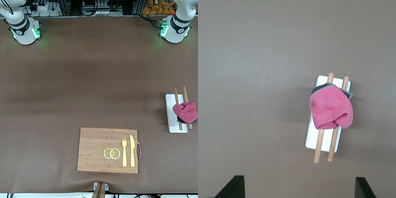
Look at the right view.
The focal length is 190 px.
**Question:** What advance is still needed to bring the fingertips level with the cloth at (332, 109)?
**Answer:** I'd say 29.5 centimetres.

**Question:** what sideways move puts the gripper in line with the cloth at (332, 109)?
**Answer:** Probably 5.8 centimetres right.

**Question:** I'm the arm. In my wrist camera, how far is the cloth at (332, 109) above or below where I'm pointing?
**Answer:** Go 5.5 centimetres up.

